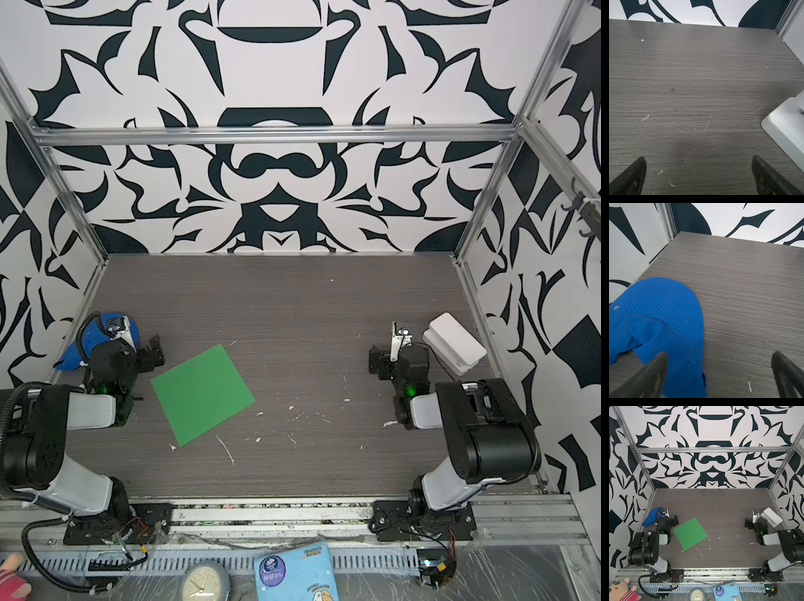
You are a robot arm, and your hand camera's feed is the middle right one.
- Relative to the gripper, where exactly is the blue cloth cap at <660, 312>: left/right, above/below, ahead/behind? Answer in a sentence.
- Using the gripper's own axes, the move from the fingertips to the blue cloth cap at <660, 312> is 77 mm left, 3 mm up and 62 mm forward.
